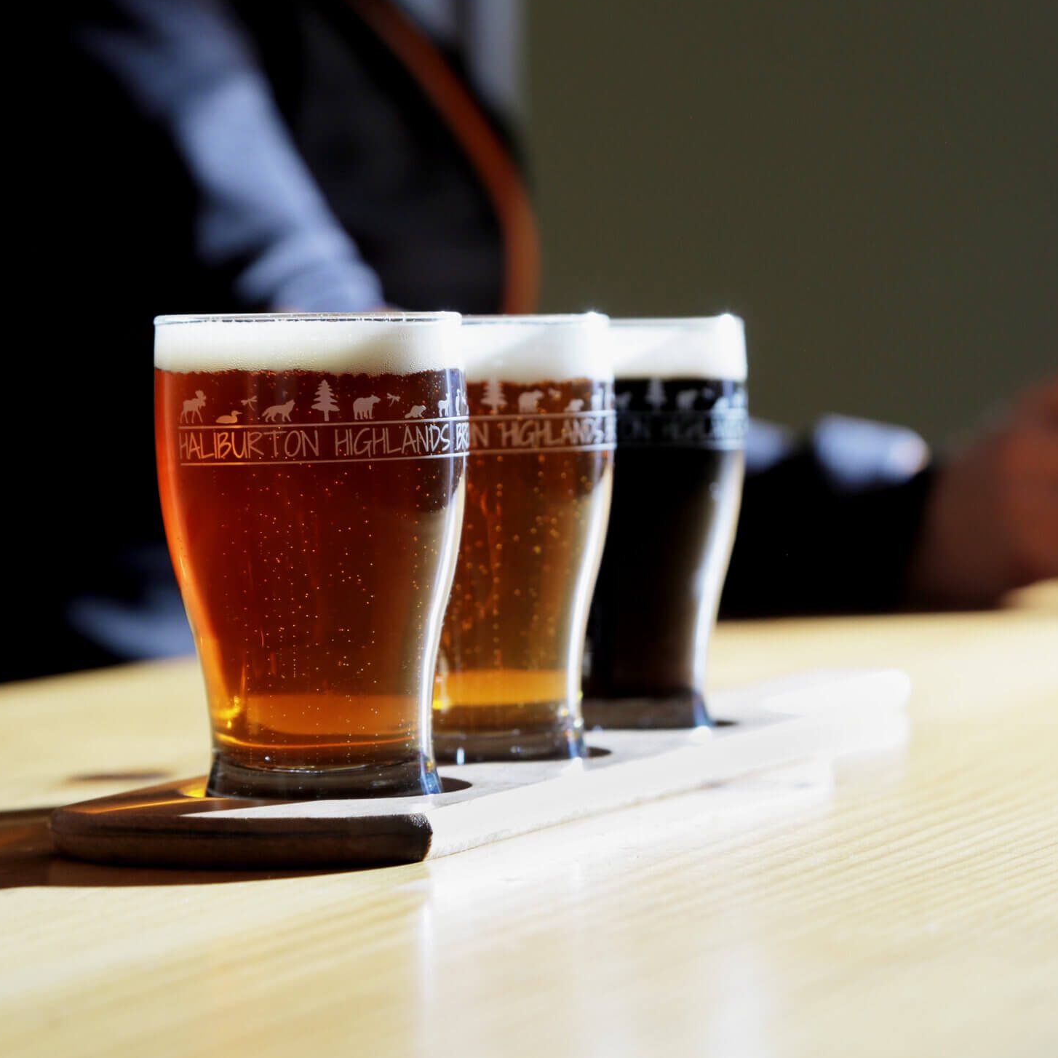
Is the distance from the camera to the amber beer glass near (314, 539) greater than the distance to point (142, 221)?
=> No.
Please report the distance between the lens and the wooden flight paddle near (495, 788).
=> 71.9cm.
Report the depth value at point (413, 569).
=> 70.9cm.
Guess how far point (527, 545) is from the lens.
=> 75.9cm.
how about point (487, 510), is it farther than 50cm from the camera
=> Yes.
